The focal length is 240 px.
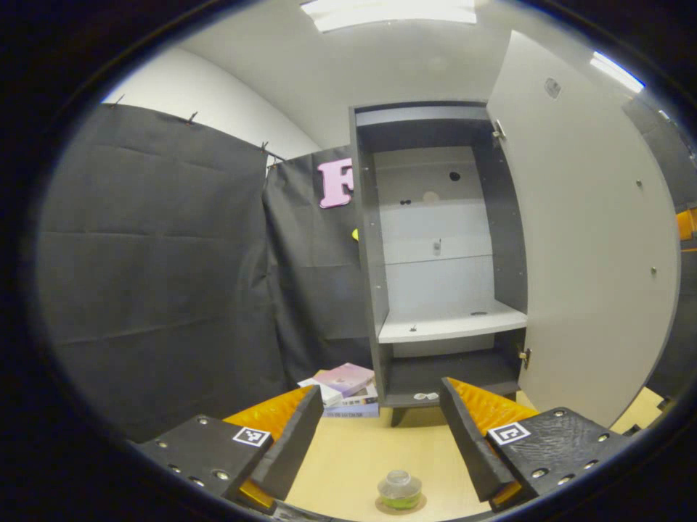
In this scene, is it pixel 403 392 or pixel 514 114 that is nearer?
pixel 514 114

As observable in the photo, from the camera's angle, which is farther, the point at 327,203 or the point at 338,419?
the point at 327,203

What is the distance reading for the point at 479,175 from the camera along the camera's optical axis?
22.5 centimetres

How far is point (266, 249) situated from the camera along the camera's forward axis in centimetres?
42.1

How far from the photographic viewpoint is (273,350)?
382mm

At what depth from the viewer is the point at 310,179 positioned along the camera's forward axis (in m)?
0.448

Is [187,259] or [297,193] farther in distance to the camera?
[297,193]

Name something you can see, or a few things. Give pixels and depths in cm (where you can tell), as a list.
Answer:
- grey cabinet (445, 254): 24.2 cm
- wooden table (361, 457)
- small clear bottle (399, 489)

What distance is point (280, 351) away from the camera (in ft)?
1.309

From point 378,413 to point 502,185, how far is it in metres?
0.290

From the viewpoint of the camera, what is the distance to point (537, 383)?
0.343 ft

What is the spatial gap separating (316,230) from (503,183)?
32.3cm

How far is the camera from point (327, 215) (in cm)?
42.3

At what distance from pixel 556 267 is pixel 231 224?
0.434 meters

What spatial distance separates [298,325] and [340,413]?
0.215 m

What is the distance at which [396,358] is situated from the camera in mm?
257

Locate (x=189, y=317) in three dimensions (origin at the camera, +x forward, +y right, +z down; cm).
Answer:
(27.0, -23.4, 8.9)

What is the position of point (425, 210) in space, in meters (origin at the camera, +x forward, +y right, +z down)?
(0.248, 0.087, -0.066)
